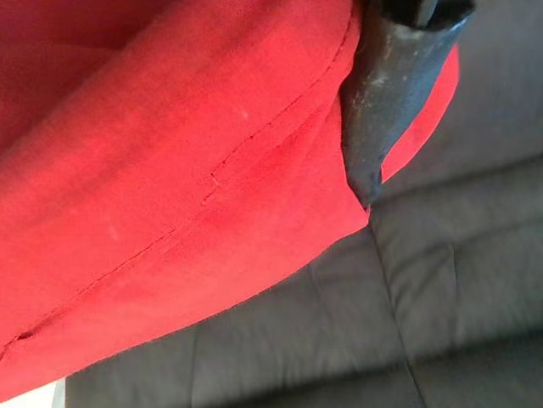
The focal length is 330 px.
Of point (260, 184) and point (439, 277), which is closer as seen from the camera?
point (260, 184)

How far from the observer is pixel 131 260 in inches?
2.50

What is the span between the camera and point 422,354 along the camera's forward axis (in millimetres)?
643

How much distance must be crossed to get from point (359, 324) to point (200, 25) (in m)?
0.683

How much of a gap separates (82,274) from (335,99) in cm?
5.8

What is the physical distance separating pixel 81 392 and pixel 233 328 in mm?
317

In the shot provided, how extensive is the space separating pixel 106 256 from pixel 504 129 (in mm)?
712

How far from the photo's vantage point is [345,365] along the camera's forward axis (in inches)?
25.15

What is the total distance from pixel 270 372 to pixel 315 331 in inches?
4.51

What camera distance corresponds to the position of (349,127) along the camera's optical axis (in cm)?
6.3

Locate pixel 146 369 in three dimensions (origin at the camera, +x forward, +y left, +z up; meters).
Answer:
(0.637, 0.242, -0.309)

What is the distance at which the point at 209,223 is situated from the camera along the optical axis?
2.65 inches

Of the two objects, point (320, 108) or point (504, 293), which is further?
point (504, 293)

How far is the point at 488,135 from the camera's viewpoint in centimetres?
60.0

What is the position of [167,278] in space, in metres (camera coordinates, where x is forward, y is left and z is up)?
(0.070, 0.022, -0.015)

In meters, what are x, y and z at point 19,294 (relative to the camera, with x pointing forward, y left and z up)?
(0.062, 0.047, -0.016)

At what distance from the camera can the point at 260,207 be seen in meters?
0.067

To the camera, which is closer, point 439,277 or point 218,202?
point 218,202

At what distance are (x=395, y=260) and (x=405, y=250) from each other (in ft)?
0.097

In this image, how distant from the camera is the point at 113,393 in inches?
24.78

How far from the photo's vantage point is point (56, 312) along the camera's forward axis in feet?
0.223
